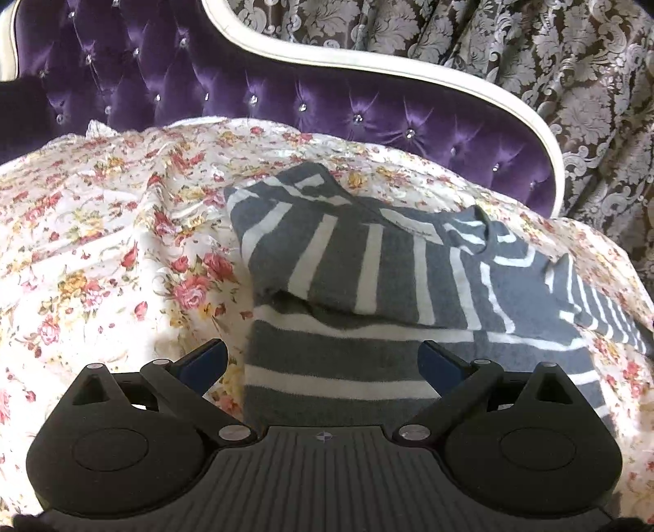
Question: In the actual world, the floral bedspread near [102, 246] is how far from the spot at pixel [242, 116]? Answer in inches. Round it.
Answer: 15 in

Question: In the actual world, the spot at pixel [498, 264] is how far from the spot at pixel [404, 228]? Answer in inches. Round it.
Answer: 5 in

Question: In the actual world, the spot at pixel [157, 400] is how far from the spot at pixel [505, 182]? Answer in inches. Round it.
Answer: 24 in

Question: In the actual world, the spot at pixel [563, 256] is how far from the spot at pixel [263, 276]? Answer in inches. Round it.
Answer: 15 in

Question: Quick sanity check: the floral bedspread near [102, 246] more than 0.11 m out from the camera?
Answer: yes

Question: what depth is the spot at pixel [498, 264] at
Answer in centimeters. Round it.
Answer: 30 cm

